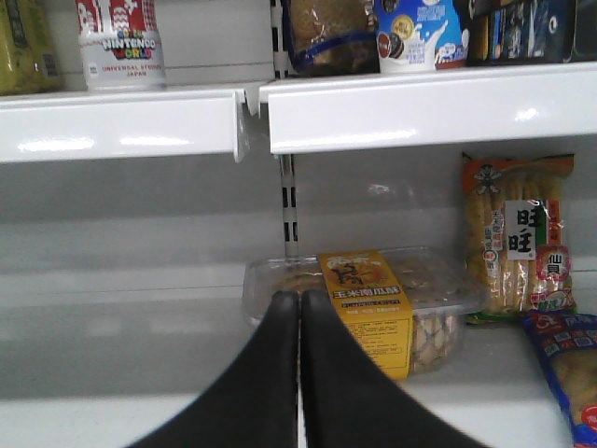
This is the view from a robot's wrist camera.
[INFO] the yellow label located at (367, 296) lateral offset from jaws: right: 0.072 metres
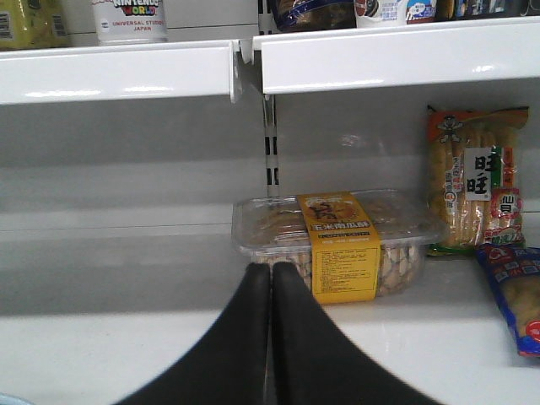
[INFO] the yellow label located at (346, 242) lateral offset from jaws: right: 0.085 metres
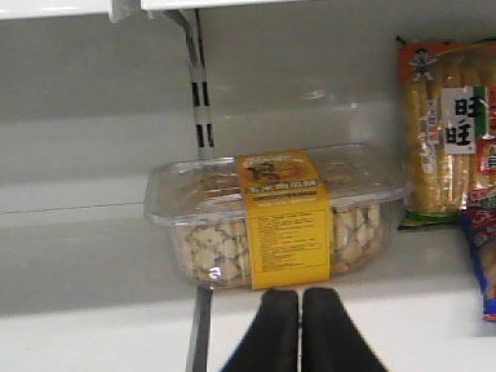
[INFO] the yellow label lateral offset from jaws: left: 0.008 metres
